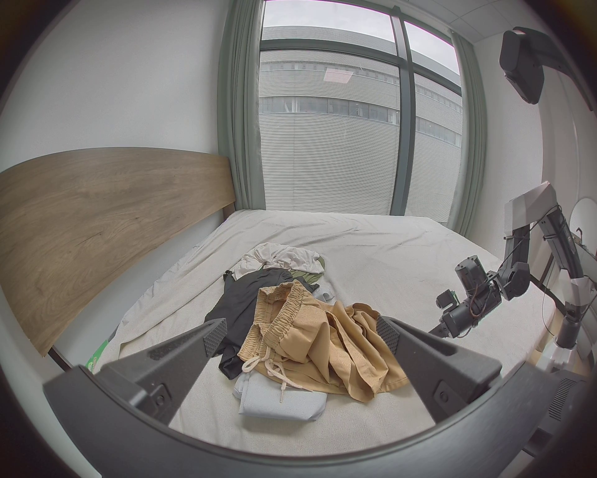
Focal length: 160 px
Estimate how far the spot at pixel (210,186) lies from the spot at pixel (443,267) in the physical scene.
138.0 centimeters

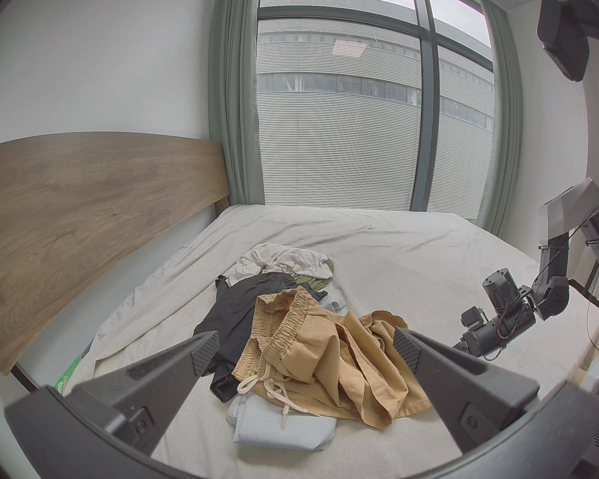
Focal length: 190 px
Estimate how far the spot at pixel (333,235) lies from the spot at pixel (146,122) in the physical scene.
97.4 centimeters

